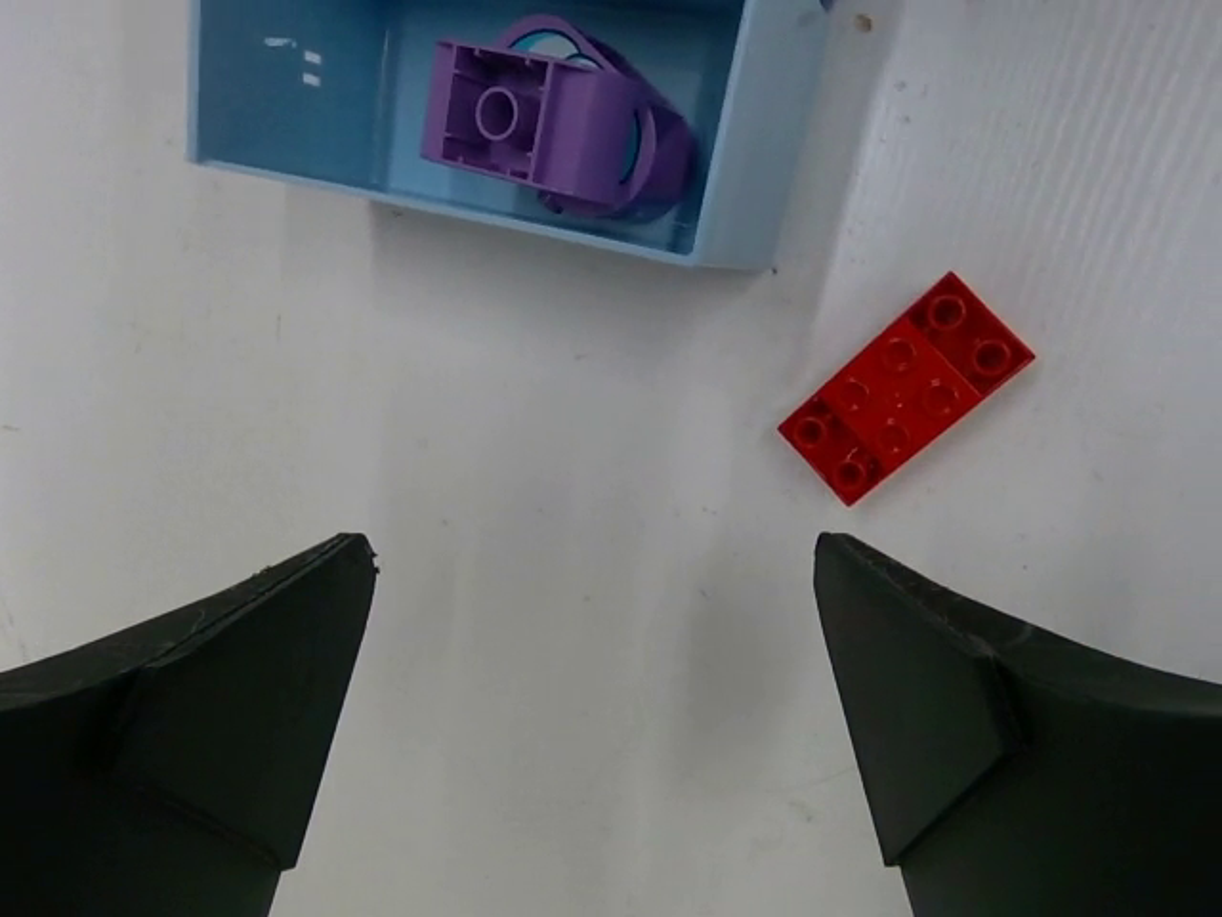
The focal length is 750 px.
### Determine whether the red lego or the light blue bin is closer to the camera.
When the red lego and the light blue bin are compared by distance to the camera, the closer is the red lego.

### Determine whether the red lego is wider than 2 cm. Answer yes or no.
Yes.

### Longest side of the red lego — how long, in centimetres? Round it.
Measured end to end, the red lego is approximately 6 cm.

